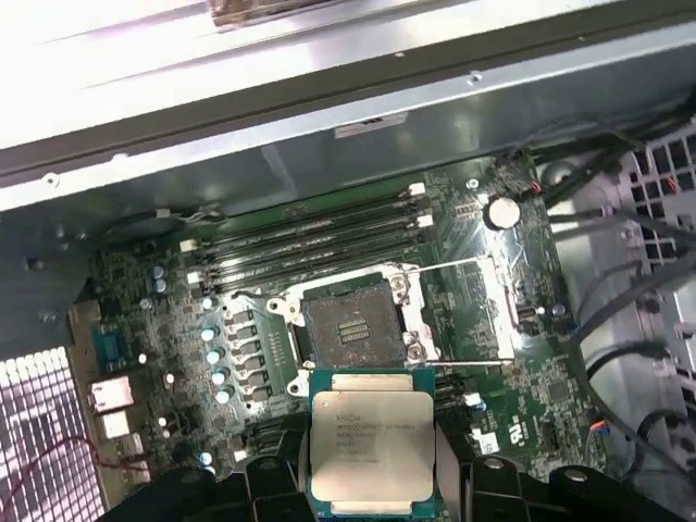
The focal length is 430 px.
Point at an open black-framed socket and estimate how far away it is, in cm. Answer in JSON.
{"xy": [350, 326], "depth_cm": 28.2}
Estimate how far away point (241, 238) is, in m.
0.284
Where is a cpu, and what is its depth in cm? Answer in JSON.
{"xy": [372, 446], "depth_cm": 14.7}
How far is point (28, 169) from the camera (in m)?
0.135
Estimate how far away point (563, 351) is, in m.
0.286
